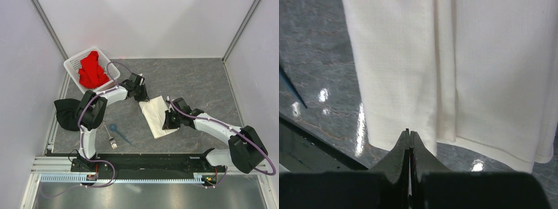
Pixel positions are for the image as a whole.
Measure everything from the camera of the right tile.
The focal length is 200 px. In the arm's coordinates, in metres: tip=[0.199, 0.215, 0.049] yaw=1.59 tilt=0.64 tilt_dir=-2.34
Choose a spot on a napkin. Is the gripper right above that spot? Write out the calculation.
Napkin: pixel (453, 63)
Where the gripper would land: (424, 120)
Gap right in the picture ≈ 0.021 m
Gap up in the picture ≈ 0.051 m
Picture right, in the arm's axes = (cos(yaw), sin(yaw)) = (cos(1.59), sin(1.59)) = (-0.019, 1.000)
Picture up, in the arm's axes = (-sin(yaw), cos(yaw)) = (-1.000, -0.019)
Move = gap right · picture right + gap up · picture up = 0.021 · (-0.019, 1.000) + 0.051 · (-1.000, -0.019) = (-0.051, 0.020) m
Goal = tip + move = (0.199, 0.215) + (-0.051, 0.020) = (0.148, 0.235) m
Length of the move = √((-0.051)² + 0.020²) = 0.055 m
Lined up (within 0.02 m)? 0.055 ≥ 0.02, so no
